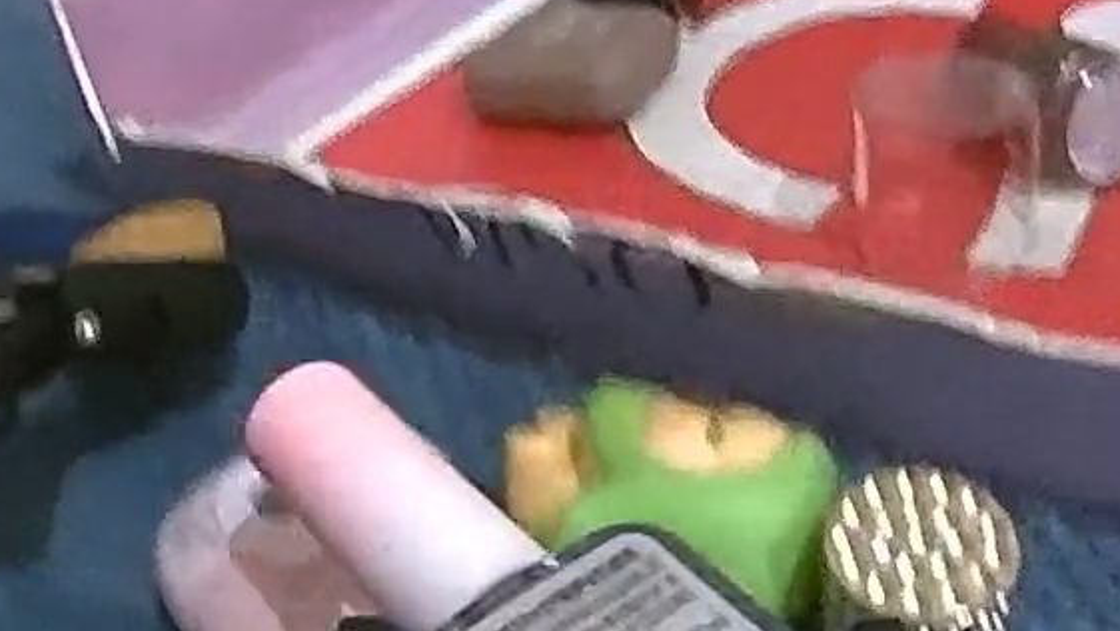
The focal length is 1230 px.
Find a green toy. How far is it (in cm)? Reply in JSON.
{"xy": [729, 482], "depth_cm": 16.5}
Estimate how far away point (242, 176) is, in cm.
25.0
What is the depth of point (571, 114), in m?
0.305
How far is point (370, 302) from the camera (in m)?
0.264
